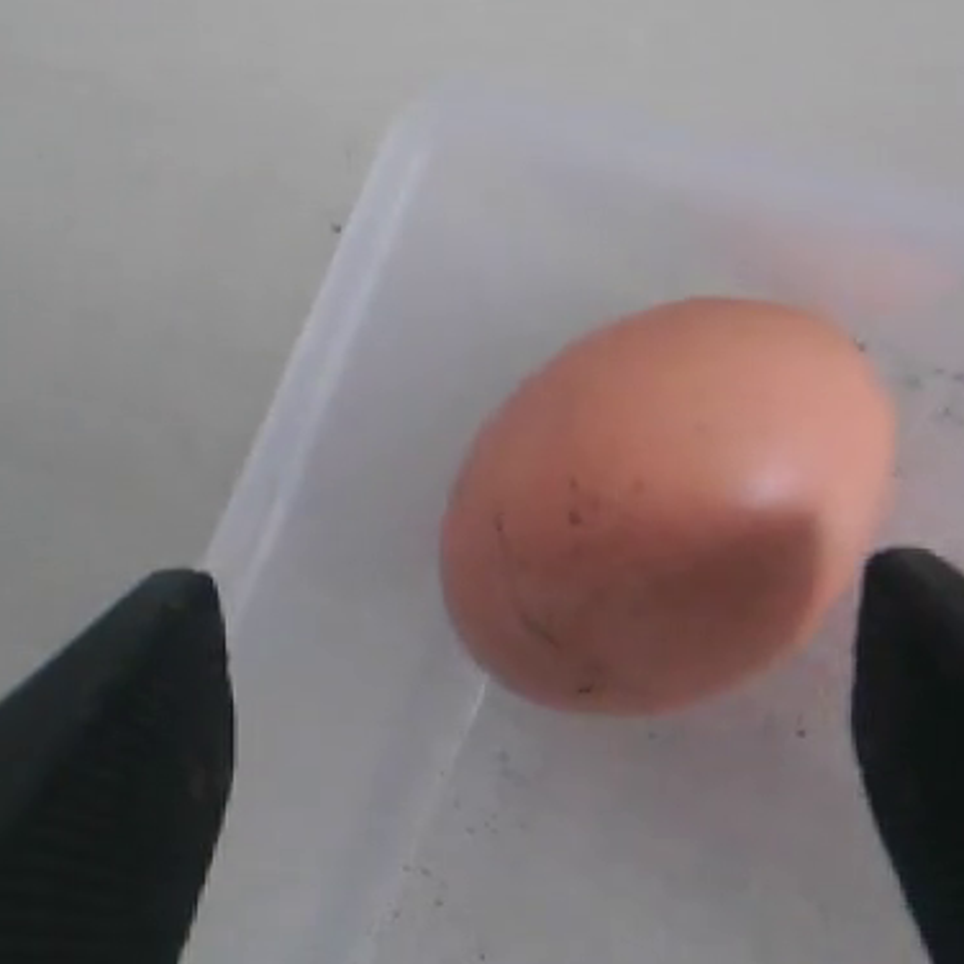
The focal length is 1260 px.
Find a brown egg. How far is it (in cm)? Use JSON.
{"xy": [665, 506], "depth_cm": 13.7}
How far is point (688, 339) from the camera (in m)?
0.147
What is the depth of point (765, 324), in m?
0.147
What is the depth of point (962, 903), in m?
0.094
